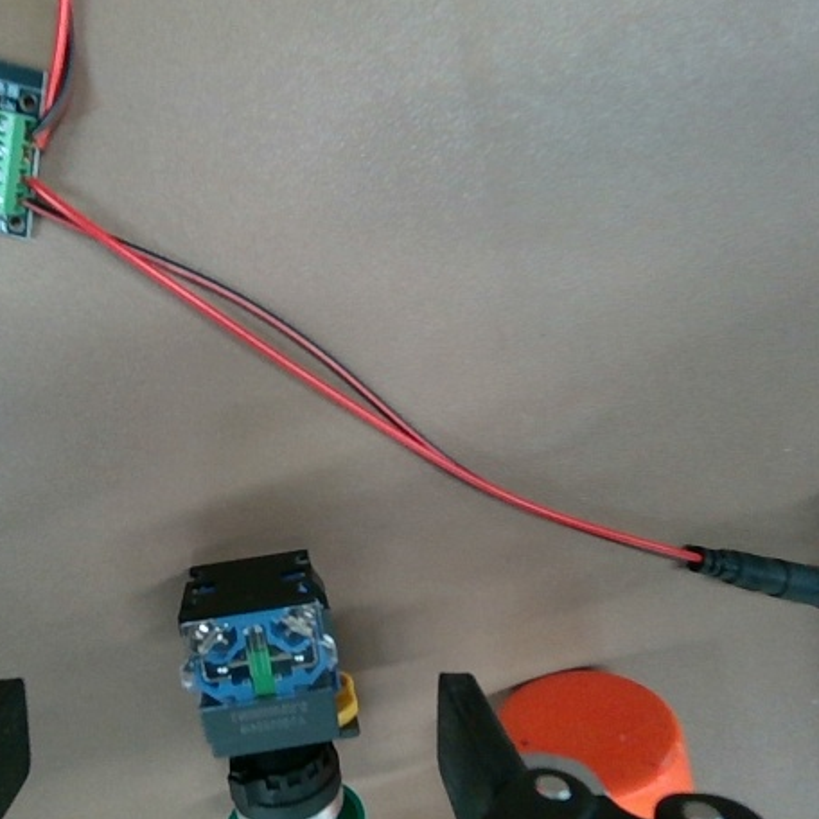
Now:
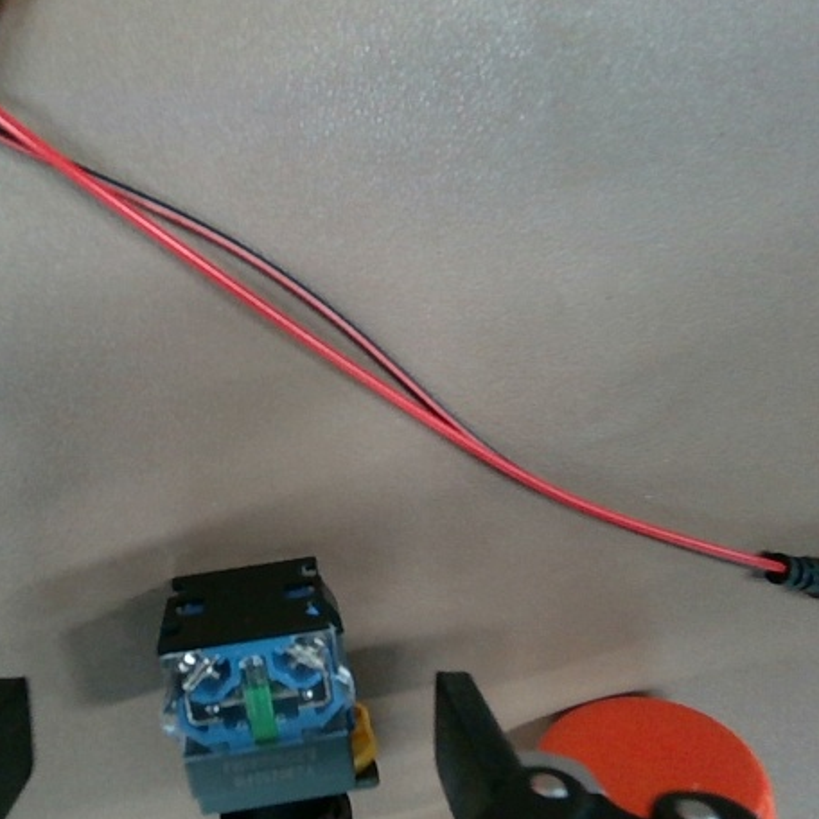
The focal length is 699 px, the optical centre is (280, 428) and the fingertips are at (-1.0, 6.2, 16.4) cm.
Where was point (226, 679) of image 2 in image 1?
[233, 644]
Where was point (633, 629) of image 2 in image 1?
[577, 611]
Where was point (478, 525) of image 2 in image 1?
[442, 522]
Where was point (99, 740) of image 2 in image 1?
[130, 701]
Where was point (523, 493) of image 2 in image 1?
[479, 495]
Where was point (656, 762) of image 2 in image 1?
[601, 727]
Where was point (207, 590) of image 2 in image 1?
[218, 575]
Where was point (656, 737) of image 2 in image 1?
[601, 705]
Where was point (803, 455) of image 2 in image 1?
[712, 463]
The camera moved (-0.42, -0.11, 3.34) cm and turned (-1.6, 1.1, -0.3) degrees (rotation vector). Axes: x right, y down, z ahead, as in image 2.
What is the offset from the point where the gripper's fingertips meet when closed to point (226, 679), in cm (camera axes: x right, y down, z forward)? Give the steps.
In image 1: (233, 644)
Lens distortion: small
Corrected for the turn = (233, 644) rotated by (1.6, -1.1, 0.3) degrees = (219, 623)
Disparity in y = 623 - 679 = -56 px
Pixels from centre = 623 - 428 = 195 px
Depth = (focal length · move down - pixels from centre · move ahead) / disparity = (699 · (-0.11) - 195 · 3.34) / (-56) = (-76.89 - 651.3) / (-56) = -728.19 / (-56) = 13.0 cm
Right of the camera = (x - centre x) · depth / focal length = (226 - 280) · 13.0 / 699 = -1.0 cm
Down from the camera = (y - centre y) · depth / focal length = (679 - 428) · 13.0 / 699 = 4.7 cm
Offset = (right, down, depth) - fingertips = (-1.0, 4.7, 13.0) - (-1.0, 6.2, 16.4) = (0.0, -1.5, -3.4) cm
Between the fingers? no
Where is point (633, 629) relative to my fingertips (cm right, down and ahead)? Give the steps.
In image 1: (577, 611)
Lens distortion: small
Corrected for the turn = (577, 611) rotated by (1.6, -1.1, 0.3) degrees = (558, 590)
Disparity in x = 558 - 633 = -75 px
Pixels from centre = 558 - 280 = 278 px
Depth = (focal length · move right - pixels from centre · move ahead) / disparity = (699 · (-0.42) - 278 · 3.34) / (-75) = (-293.58 - 928.52) / (-75) = -1222.1 / (-75) = 16.3 cm
Right of the camera = (x - centre x) · depth / focal length = (633 - 280) · 16.3 / 699 = 8.2 cm
Down from the camera = (y - centre y) · depth / focal length = (629 - 428) · 16.3 / 699 = 4.7 cm
Offset = (right, down, depth) - fingertips = (8.2, 4.7, 16.3) - (-1.0, 6.2, 16.4) = (9.2, -1.5, -0.1) cm
Between the fingers? no
